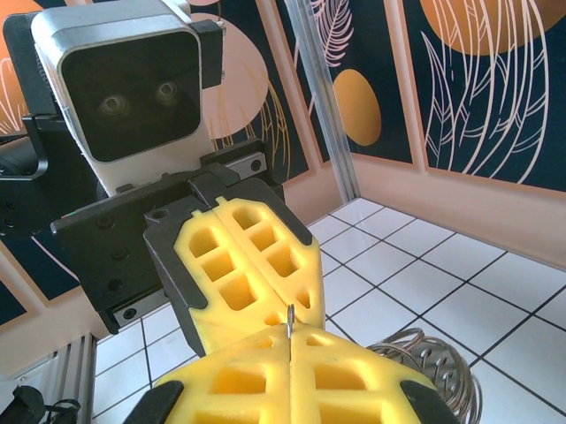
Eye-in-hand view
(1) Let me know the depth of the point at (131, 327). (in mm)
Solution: Looks like 736 millimeters.
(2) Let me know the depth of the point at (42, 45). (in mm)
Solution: Looks like 94 millimeters.
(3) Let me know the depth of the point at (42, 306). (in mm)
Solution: Looks like 716 millimeters.
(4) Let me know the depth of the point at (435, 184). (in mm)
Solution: Looks like 686 millimeters.
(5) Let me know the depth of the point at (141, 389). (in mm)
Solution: Looks like 572 millimeters.
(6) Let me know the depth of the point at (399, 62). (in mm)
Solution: Looks like 625 millimeters.
